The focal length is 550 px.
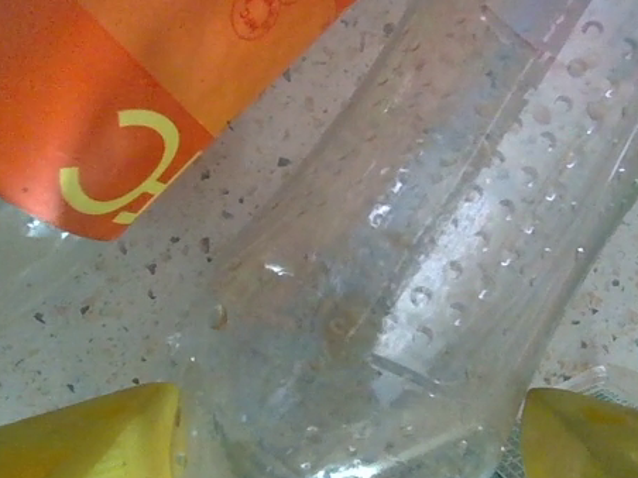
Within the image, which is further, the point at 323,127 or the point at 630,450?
the point at 323,127

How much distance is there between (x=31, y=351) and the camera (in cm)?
12.1

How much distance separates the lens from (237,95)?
0.082 meters

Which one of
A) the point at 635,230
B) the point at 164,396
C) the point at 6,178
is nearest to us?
the point at 6,178

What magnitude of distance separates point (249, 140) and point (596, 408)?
0.285 feet

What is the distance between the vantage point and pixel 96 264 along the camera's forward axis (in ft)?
0.399

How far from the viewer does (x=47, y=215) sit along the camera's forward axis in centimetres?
7.2

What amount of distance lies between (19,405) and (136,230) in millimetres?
45

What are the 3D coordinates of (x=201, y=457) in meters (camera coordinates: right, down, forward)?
(-0.020, 0.036, 0.094)

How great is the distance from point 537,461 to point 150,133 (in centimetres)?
7.6

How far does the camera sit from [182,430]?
9.5 cm

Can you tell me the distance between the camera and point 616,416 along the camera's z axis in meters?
0.076

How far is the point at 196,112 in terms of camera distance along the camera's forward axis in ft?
0.254

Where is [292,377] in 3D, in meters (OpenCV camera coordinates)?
(-0.004, 0.022, 0.090)

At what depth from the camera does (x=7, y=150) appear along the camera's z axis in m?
0.065

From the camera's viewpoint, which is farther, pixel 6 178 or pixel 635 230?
pixel 635 230
